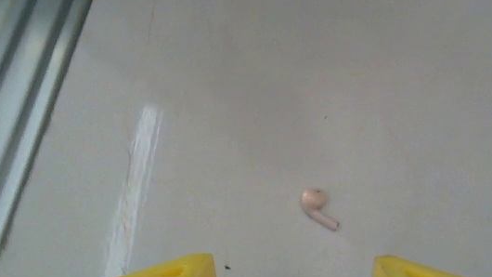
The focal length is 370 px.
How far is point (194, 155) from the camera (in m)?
0.26
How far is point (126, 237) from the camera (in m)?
0.24
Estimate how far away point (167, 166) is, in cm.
25.8
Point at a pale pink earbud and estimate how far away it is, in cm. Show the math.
Pixel: (314, 199)
Endpoints: (309, 188), (325, 226)
Apparent size = √((325 − 309)² + (226 − 188)²) = 41 px
Actual size ≈ 2.7 cm
Depth = focal length × actual size / apparent size = 370 × 2.7 / 41 = 24.4 cm
